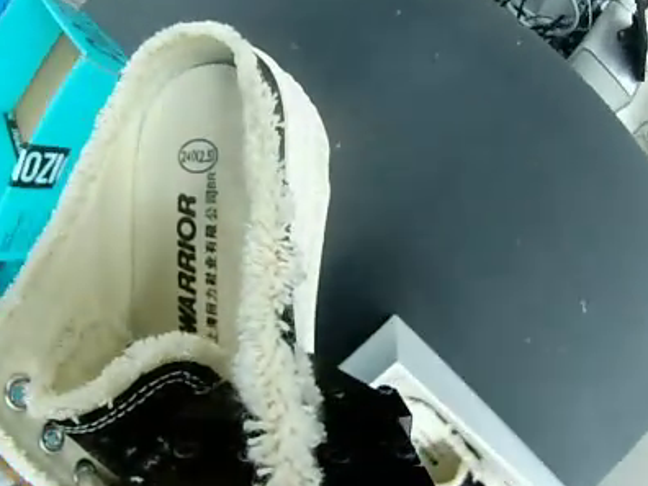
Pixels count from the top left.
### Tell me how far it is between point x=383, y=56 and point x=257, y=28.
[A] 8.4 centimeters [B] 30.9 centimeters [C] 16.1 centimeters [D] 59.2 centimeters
[C]

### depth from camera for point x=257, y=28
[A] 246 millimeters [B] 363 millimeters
[B]

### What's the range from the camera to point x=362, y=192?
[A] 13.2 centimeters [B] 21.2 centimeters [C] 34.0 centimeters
[C]

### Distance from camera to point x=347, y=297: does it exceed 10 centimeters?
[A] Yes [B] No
[A]

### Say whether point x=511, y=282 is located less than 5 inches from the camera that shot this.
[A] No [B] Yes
[A]

